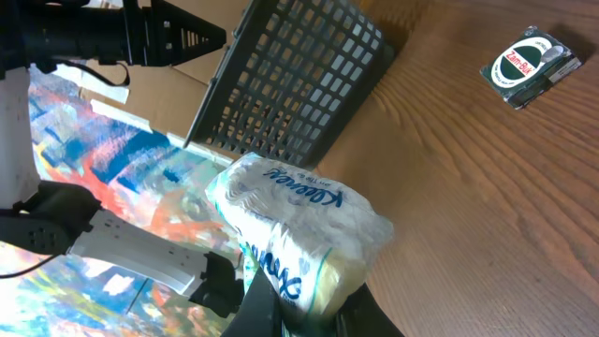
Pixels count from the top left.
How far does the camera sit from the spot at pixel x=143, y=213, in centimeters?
111.5 centimeters.
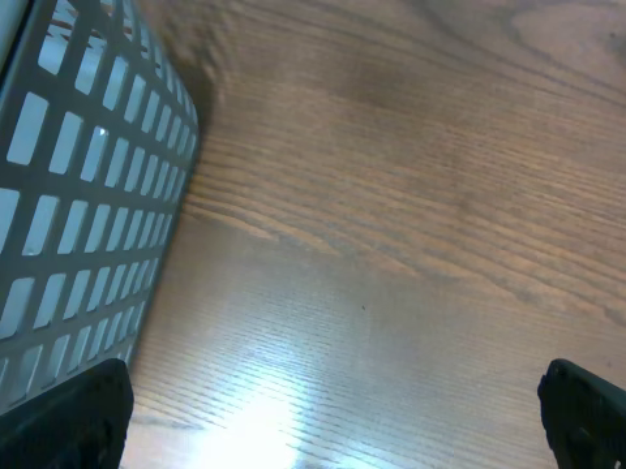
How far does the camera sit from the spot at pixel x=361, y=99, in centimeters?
39.3 centimeters.
